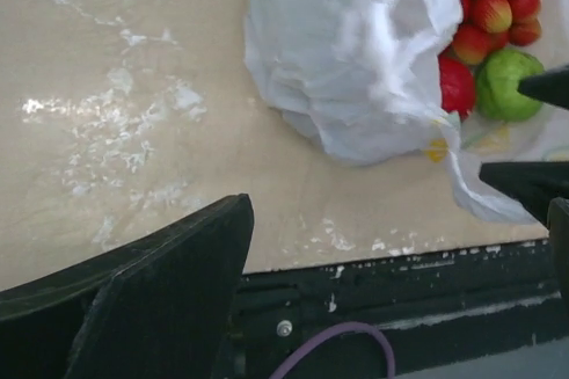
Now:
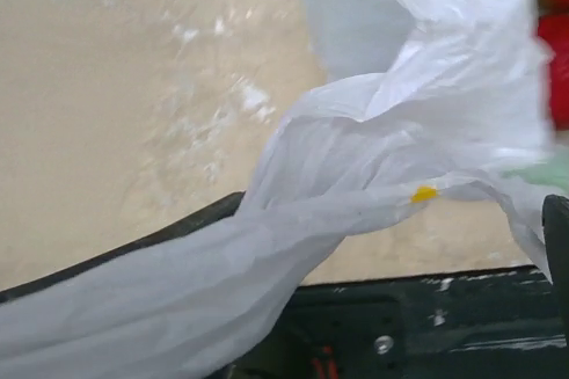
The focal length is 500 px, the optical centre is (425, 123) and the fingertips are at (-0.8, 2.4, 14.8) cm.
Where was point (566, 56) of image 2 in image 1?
[444, 74]
